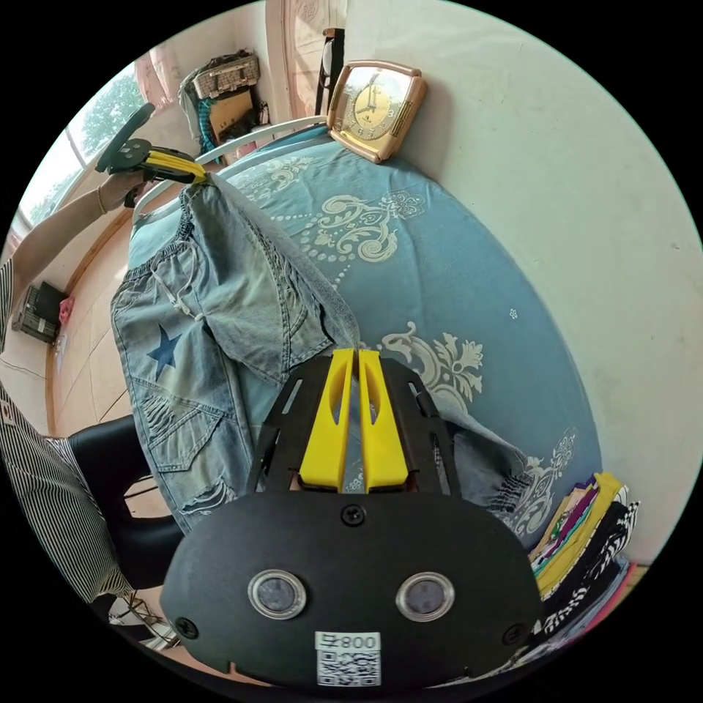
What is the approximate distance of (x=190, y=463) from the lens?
11.50 inches

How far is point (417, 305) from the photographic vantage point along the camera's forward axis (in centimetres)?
38.4

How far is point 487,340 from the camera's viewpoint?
0.37 m

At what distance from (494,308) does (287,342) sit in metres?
0.44

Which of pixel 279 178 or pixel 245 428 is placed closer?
pixel 245 428

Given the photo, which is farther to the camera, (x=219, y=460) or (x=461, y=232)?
(x=461, y=232)

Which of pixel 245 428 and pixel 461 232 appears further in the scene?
pixel 461 232

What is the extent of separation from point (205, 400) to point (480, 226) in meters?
0.77

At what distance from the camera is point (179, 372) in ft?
1.03

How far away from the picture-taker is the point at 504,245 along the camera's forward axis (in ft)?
1.39

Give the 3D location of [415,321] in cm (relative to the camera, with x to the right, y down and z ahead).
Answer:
(11.8, -6.9, 37.8)

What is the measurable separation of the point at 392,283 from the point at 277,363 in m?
0.27

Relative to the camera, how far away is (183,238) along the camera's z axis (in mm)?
388

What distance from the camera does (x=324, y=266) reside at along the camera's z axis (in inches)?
15.76

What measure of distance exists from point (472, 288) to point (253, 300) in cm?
46.2

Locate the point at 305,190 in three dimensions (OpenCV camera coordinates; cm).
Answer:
(-13.3, -46.6, 45.4)

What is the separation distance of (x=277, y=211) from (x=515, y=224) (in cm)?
62.1

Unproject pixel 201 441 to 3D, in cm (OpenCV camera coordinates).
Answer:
(-28.6, 15.9, 30.8)

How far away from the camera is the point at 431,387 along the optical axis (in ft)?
1.16

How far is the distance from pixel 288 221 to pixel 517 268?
0.60 m

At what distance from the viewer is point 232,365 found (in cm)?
33.7
